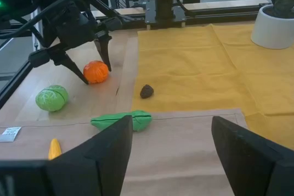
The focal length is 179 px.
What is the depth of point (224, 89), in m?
0.350
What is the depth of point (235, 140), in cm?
7.9
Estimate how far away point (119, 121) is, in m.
0.095
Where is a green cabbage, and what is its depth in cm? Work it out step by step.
Location: (52, 99)
Endpoints: (43, 89), (62, 107)
Size in pixels = sqrt((62 - 43)^2 + (107 - 89)^2) = 26 px
Real size: about 4.5 cm
Distance = focal length * real size / size in pixels = 179 * 4.5 / 26 = 31.0 cm
